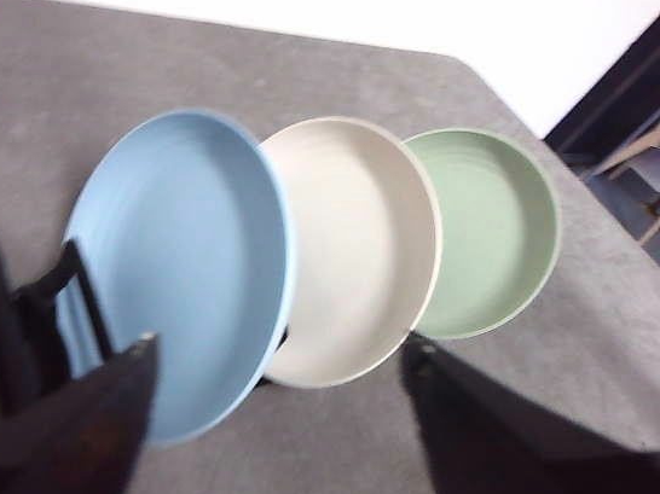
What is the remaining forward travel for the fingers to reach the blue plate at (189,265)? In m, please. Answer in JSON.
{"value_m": 0.214}
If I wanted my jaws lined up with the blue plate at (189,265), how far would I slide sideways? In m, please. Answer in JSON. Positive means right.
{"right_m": -0.061}
